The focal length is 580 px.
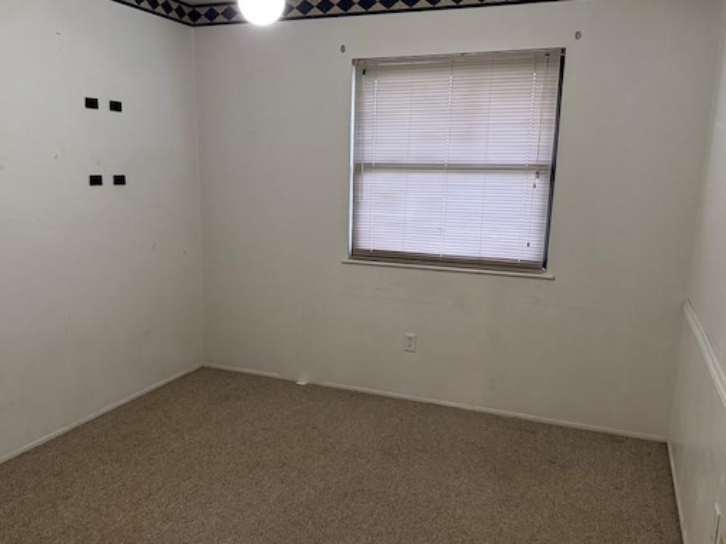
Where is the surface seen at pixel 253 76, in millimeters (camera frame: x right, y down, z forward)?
(-688, -1225, 3627)

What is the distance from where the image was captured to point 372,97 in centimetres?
343

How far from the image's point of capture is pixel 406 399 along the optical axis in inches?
142

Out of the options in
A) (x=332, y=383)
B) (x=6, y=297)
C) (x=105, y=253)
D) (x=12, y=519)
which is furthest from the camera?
(x=332, y=383)

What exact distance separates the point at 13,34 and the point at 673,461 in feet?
12.0

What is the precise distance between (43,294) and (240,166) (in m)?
1.47

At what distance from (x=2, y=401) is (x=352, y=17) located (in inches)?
108

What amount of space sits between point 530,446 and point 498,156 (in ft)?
5.14

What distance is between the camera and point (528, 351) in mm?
3319

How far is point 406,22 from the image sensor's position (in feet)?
10.7

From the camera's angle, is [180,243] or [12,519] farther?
[180,243]

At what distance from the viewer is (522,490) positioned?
102 inches

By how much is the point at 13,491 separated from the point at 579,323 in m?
2.90

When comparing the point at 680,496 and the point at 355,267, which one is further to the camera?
the point at 355,267

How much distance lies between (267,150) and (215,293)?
1.06m

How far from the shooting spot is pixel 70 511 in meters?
2.30

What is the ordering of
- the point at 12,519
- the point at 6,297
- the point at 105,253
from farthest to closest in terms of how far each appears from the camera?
1. the point at 105,253
2. the point at 6,297
3. the point at 12,519

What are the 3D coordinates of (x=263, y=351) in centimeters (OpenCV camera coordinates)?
(-68, 55, 391)

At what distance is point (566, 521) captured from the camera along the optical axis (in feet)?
7.76

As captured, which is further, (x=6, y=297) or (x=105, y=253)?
(x=105, y=253)

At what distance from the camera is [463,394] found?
3.48 m

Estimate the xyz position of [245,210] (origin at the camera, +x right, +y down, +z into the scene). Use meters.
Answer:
(-0.78, -0.41, 3.79)

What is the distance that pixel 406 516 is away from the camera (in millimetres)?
2368
